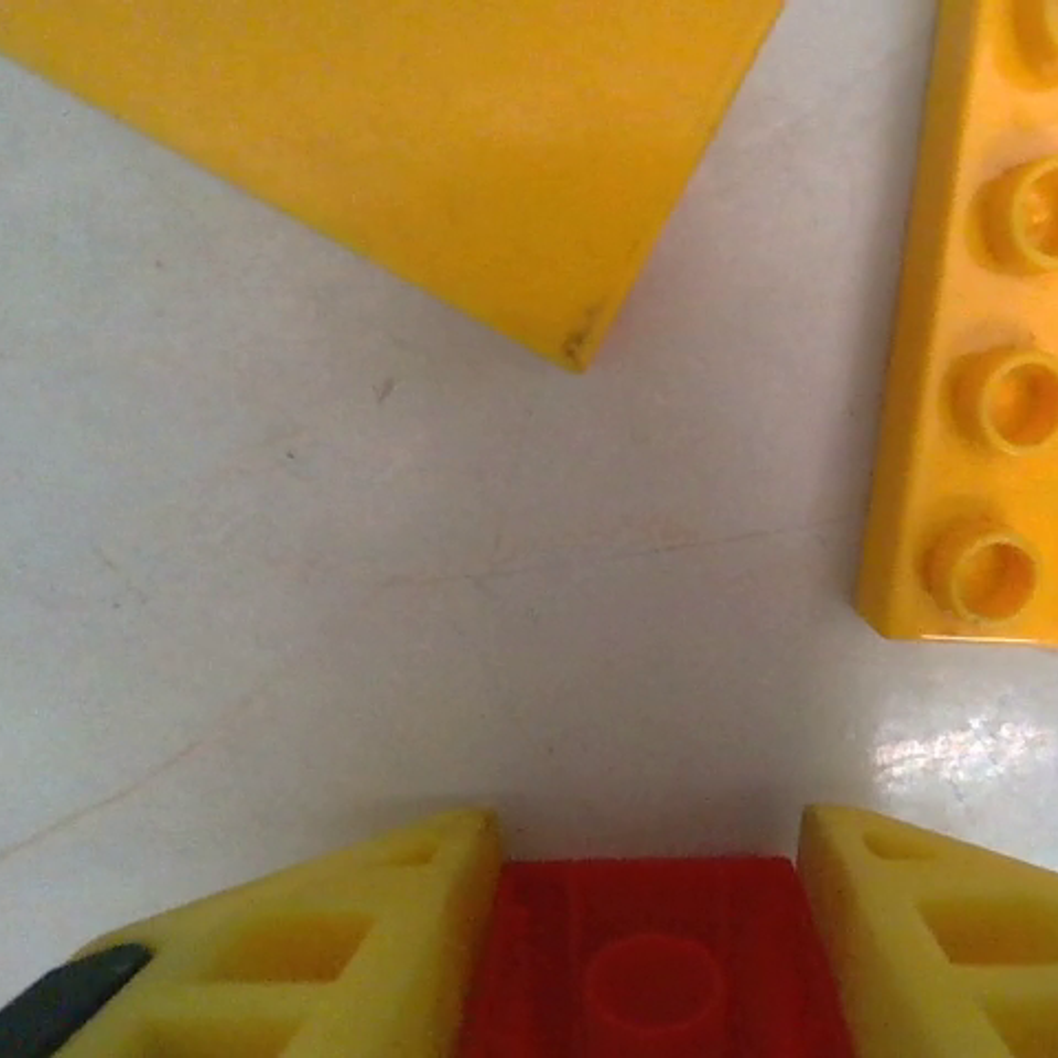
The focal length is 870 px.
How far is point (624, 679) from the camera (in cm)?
9.1
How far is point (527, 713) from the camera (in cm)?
9.1
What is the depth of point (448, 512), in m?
0.085
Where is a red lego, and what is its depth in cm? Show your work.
Location: (613, 957)
Edges: (481, 957), (825, 957)
Span in the image = 825 - 481 = 344 px
Real span: about 3.2 cm
Depth = focal length * real span / span in the image = 870 * 3.2 / 344 = 8.1 cm
